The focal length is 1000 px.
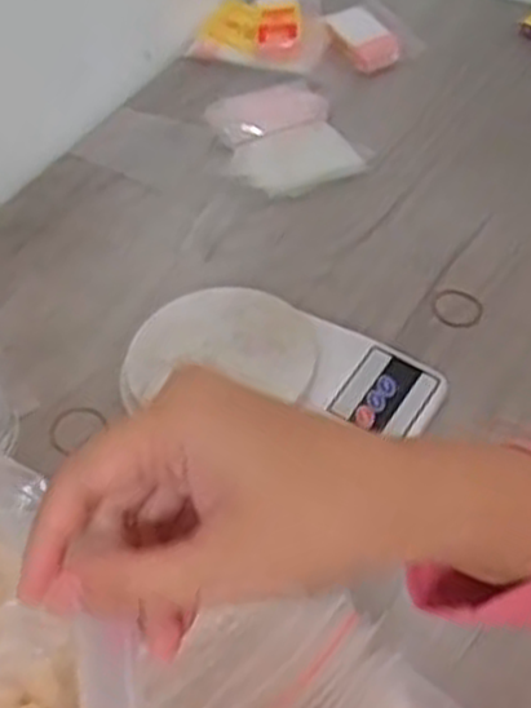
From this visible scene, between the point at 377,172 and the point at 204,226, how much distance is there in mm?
161

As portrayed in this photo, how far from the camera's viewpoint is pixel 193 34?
1065 millimetres

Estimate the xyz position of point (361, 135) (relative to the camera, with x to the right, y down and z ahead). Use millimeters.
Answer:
(87, -199, 923)

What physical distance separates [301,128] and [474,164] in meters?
0.169

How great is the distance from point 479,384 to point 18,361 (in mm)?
357

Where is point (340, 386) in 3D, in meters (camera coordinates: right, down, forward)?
(0.054, 0.024, 0.723)

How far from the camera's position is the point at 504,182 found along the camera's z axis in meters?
0.857

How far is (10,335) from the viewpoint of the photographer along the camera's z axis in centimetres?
80.8

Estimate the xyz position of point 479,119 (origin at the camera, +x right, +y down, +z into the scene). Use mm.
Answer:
(190, -208, 903)

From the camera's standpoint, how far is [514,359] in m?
0.753

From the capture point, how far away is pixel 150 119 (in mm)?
972

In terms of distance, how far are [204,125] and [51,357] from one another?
0.294m

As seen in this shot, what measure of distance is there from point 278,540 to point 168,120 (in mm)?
753

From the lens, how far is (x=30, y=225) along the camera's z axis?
88.8 centimetres

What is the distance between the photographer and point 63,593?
280 mm

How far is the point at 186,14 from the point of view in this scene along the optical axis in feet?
3.497

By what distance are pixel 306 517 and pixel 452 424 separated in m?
0.456

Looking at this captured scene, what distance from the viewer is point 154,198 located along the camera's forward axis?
90.3 centimetres
